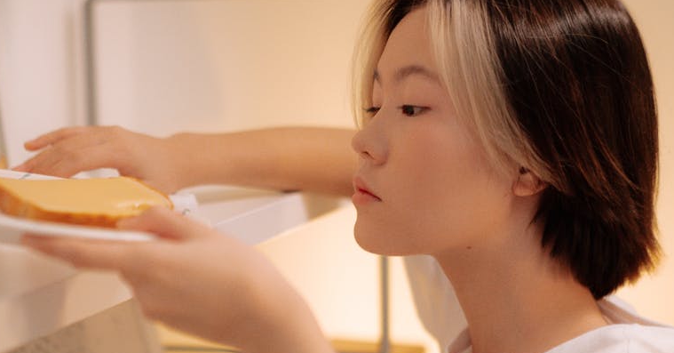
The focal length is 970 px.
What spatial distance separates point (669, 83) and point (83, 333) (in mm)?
827

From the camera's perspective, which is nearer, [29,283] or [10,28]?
[29,283]

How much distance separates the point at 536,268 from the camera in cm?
81

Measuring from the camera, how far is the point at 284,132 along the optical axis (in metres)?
0.99

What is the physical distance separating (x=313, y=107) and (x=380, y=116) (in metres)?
0.70

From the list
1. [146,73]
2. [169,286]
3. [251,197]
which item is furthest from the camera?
[146,73]

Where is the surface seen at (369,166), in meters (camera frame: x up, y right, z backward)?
(0.01, 0.03, -0.77)

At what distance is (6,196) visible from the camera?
55 centimetres

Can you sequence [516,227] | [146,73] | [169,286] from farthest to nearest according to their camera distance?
[146,73] → [516,227] → [169,286]

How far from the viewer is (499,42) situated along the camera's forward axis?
737 millimetres

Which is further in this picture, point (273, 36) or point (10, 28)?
point (273, 36)

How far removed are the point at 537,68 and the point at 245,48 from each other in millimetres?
785

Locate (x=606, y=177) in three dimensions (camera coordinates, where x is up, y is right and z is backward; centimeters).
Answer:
(0, 21, -78)

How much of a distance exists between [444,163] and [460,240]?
70 millimetres

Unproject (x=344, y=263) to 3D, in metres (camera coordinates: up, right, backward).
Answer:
(-0.14, 0.01, -1.52)

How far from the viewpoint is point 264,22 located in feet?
4.78

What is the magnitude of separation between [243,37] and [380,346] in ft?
1.69

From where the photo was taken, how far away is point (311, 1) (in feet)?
4.73

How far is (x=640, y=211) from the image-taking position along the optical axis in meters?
0.83

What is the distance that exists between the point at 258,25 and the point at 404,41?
27.8 inches

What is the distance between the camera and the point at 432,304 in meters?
1.09

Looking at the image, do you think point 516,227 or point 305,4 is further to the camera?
point 305,4

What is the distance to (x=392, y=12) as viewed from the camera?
0.86 meters
